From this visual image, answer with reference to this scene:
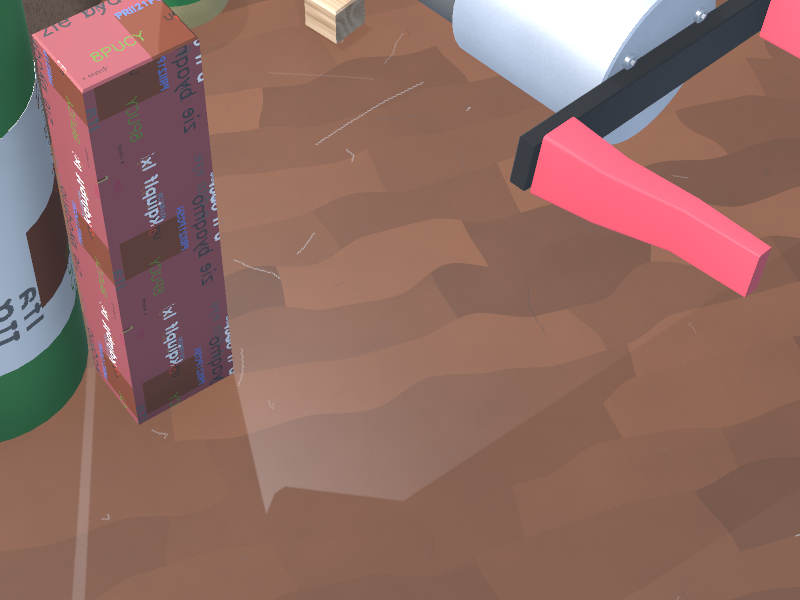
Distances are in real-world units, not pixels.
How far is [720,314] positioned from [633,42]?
0.947ft

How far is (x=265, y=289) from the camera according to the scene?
837 mm

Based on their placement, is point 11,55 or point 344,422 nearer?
point 11,55

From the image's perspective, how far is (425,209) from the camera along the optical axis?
34.08 inches

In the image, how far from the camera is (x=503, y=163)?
0.883 m

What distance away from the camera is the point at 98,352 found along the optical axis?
2.598ft

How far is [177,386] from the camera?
2.593ft

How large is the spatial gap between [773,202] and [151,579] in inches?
12.52

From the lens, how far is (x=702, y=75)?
3.013 ft

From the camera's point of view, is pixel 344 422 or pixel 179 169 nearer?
pixel 179 169

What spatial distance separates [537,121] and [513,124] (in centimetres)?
1.1

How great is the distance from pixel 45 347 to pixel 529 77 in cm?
26.7

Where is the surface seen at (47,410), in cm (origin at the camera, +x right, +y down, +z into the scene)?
(-13.9, 4.4, 79.0)

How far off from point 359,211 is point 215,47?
12.3cm

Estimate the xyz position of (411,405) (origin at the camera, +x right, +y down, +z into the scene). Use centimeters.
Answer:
(0.5, 4.2, 79.9)

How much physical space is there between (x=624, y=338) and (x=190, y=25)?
0.871ft

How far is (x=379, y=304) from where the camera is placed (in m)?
0.832

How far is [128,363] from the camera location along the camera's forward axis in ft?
2.496

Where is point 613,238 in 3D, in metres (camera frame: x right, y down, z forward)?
(0.091, -0.026, 0.855)

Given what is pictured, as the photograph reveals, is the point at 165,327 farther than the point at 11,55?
Yes

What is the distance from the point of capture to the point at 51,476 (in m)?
0.777
